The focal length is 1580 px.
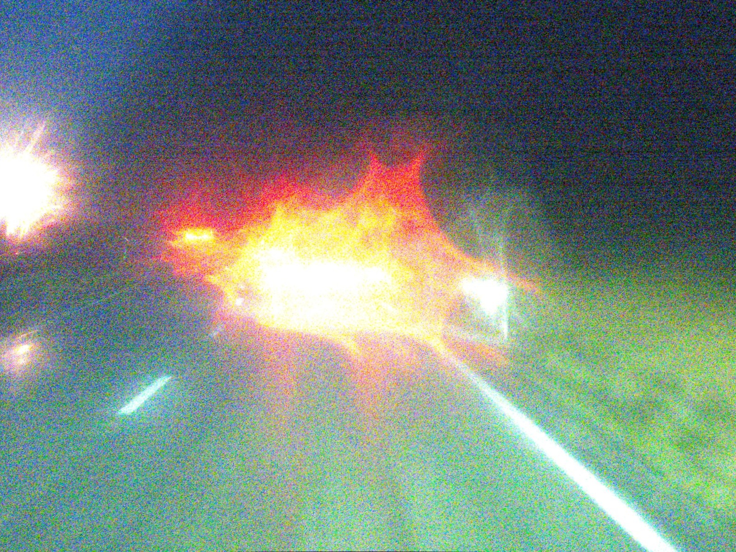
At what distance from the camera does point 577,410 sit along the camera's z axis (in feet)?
44.9

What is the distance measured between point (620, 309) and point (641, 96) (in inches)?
424

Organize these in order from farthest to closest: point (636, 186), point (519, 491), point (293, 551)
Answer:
point (636, 186)
point (519, 491)
point (293, 551)

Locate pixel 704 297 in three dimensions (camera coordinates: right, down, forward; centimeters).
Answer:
(416, 26, 1955)

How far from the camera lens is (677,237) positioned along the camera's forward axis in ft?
104

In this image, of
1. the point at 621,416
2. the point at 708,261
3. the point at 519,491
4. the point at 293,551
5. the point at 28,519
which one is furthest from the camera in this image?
the point at 708,261

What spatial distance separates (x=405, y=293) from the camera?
87.7ft

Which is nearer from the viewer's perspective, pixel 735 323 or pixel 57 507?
pixel 57 507

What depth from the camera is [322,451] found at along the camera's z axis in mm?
11692

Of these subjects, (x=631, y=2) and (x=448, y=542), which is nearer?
(x=448, y=542)

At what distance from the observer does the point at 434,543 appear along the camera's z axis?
316 inches

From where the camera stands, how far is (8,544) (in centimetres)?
819

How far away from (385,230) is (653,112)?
291 inches

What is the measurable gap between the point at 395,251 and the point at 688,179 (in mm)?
7784

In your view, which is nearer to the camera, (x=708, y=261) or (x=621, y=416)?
(x=621, y=416)

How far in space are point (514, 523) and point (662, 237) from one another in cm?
2431

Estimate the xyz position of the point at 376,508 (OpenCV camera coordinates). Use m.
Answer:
(0.05, 1.36, 9.33)

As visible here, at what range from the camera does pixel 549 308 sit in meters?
27.8

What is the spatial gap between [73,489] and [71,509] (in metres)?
0.89

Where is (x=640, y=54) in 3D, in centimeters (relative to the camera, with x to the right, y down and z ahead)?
(571, -461, 3317)

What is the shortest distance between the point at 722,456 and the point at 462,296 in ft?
50.1

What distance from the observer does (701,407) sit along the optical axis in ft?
40.0

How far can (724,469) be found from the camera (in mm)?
9353
